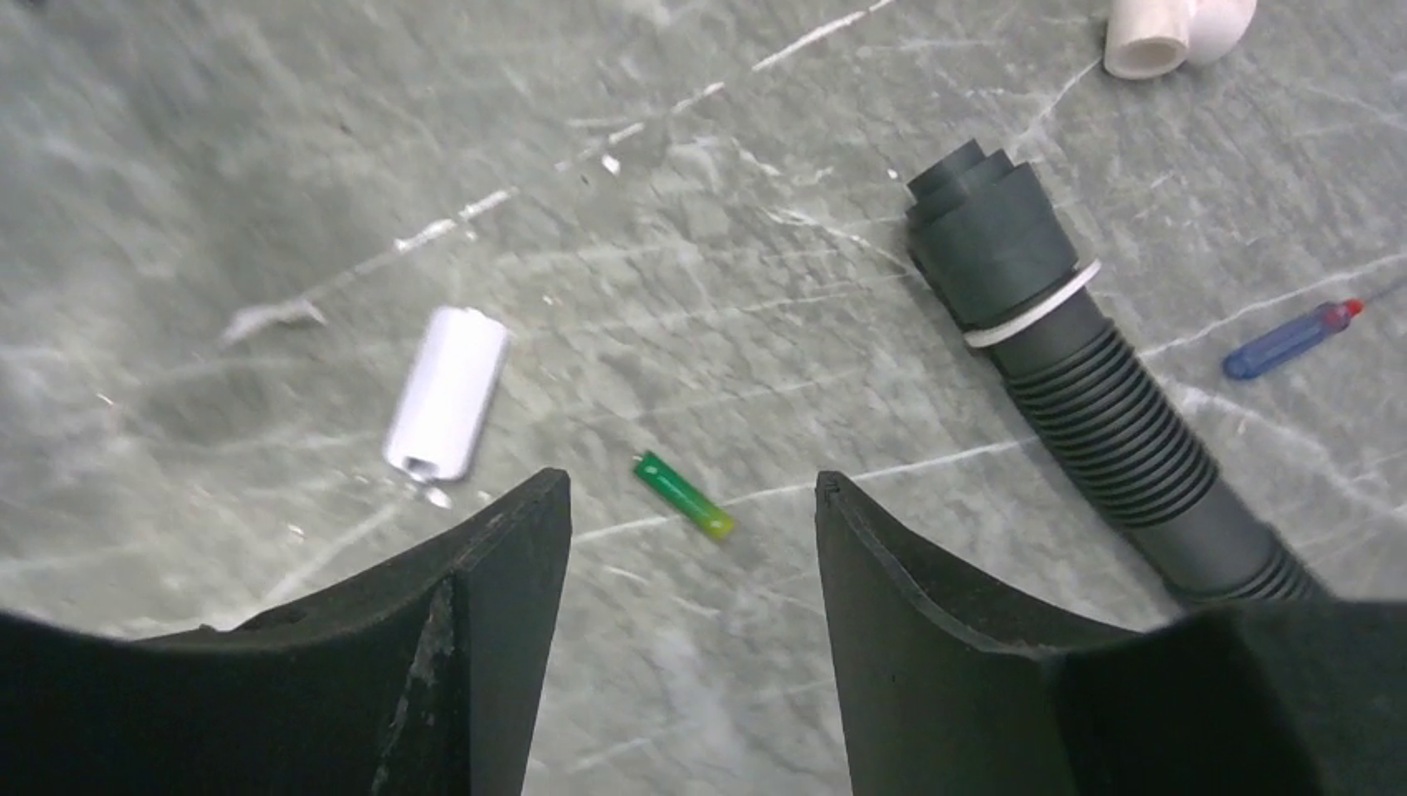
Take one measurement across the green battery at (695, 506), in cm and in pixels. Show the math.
Real span ≈ 4.4 cm
Edge pixels: (636, 458), (729, 533)
Apparent span = √((729 - 636)² + (533 - 458)²) = 119 px
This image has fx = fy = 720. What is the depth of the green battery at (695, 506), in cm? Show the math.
Depth = focal length · real span / apparent span = 720 · 4.4 / 119 = 26.6 cm
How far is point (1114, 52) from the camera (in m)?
0.337
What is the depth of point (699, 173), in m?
0.292
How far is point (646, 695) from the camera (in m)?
0.260
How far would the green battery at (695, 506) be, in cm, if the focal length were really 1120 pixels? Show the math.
Depth = focal length · real span / apparent span = 1120 · 4.4 / 119 = 41.4 cm
